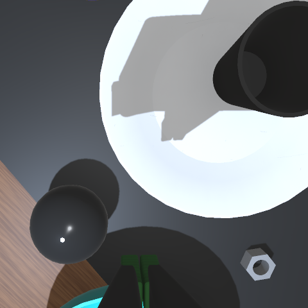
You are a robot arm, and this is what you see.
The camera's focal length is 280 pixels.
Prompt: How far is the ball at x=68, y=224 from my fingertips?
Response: roughly 85mm

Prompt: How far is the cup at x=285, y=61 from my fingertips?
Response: roughly 205mm

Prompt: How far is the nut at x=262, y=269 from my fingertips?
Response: roughly 202mm

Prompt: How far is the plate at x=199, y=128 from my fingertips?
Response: roughly 161mm

